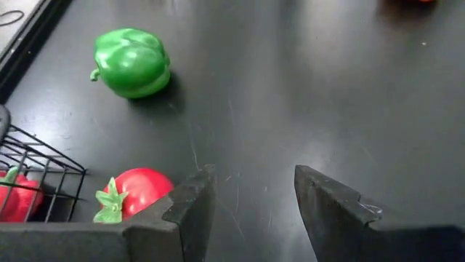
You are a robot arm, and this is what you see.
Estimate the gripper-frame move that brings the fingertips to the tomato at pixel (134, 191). You'd move 9 centimeters left, 6 centimeters down and 7 centimeters forward.
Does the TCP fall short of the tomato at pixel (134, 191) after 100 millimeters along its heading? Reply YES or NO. NO
